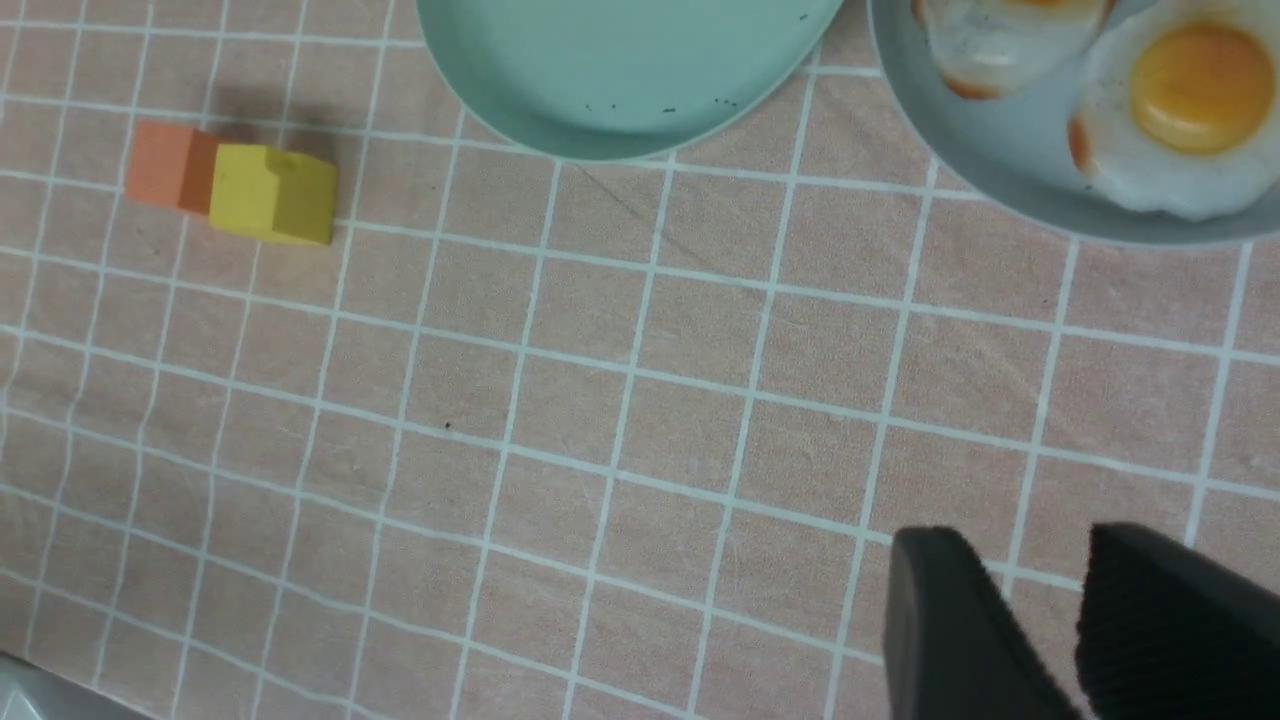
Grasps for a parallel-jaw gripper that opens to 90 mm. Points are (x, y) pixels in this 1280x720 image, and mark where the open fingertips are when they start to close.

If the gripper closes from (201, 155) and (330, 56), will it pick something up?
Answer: No

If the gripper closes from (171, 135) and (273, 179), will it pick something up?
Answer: No

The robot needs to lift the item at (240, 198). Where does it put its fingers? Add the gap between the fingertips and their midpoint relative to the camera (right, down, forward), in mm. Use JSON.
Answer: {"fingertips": [[278, 289], [306, 114]], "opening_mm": 78, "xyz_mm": [-161, -76, 400]}

